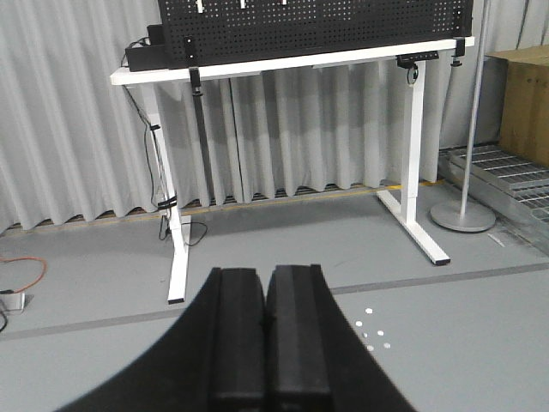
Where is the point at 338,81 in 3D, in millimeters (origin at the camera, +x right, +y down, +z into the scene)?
(359, -516, 2071)

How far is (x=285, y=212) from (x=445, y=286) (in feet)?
2.87

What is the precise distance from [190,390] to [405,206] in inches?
76.90

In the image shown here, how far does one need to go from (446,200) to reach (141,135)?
1.57m

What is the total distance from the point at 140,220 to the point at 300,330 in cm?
223.1

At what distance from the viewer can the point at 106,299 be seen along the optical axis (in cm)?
162.9

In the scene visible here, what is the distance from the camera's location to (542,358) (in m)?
1.21

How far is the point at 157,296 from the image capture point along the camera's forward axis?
5.308 feet

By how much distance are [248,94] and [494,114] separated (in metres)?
1.40

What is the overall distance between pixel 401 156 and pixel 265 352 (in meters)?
2.32

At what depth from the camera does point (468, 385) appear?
3.777 ft

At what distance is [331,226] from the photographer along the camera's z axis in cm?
200.7

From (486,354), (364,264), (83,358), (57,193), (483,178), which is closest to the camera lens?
(486,354)

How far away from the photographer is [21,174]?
83.67 inches

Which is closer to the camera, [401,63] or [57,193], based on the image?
[401,63]

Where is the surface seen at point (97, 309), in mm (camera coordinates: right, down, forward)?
(-618, 450, 1577)

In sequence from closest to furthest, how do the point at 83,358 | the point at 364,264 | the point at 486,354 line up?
1. the point at 486,354
2. the point at 83,358
3. the point at 364,264

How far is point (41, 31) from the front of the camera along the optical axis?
186.0 centimetres

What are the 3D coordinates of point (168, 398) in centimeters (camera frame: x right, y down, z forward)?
(-1.5, 3.4, 6.8)

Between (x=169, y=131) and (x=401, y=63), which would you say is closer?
(x=401, y=63)

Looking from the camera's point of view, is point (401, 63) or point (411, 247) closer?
point (401, 63)

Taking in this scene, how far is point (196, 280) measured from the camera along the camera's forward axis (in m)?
1.71

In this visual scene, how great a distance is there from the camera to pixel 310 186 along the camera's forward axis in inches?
91.11
